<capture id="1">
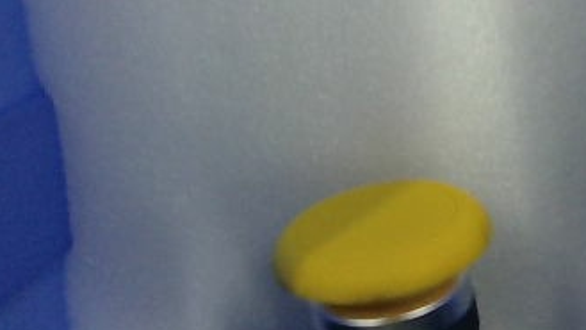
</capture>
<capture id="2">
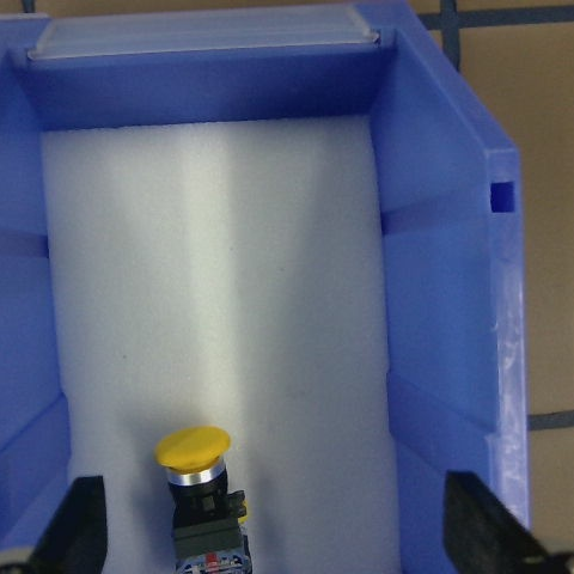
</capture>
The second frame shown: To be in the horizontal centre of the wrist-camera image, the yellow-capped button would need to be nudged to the right.
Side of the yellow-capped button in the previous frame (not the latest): right.
